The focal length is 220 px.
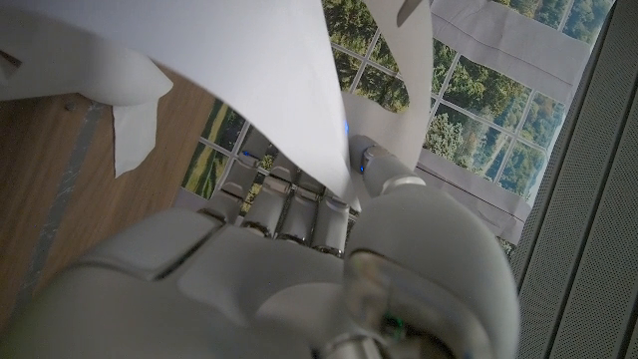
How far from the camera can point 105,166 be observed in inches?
12.46

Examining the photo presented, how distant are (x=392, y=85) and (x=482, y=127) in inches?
9.31

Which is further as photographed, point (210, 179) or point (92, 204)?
point (210, 179)

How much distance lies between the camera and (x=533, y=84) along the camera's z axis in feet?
1.757

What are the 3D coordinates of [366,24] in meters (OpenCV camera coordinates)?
(0.105, -0.365, 0.541)

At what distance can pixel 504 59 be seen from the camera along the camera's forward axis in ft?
1.769

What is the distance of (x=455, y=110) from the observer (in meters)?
0.536

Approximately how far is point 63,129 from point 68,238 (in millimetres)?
145

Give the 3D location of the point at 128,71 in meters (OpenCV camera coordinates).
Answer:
(-0.222, -0.121, 0.253)

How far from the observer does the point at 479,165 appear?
53.1 centimetres

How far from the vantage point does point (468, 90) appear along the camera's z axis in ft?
1.764

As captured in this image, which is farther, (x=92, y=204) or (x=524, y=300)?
(x=524, y=300)

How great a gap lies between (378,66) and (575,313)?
1298mm

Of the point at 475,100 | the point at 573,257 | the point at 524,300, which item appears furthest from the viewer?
the point at 524,300

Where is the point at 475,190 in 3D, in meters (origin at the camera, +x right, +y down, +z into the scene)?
(0.363, 0.009, 0.531)

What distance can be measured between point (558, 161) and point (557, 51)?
972mm

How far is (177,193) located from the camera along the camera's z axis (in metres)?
0.534

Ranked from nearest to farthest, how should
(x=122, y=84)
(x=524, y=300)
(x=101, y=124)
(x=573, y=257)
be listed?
(x=122, y=84) < (x=101, y=124) < (x=573, y=257) < (x=524, y=300)

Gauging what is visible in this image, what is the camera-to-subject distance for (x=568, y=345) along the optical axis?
0.945 meters

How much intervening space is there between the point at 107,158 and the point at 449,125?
2.153 feet

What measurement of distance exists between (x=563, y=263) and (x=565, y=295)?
13.1 centimetres

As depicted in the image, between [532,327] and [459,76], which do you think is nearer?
[459,76]

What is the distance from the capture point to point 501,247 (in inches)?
20.78
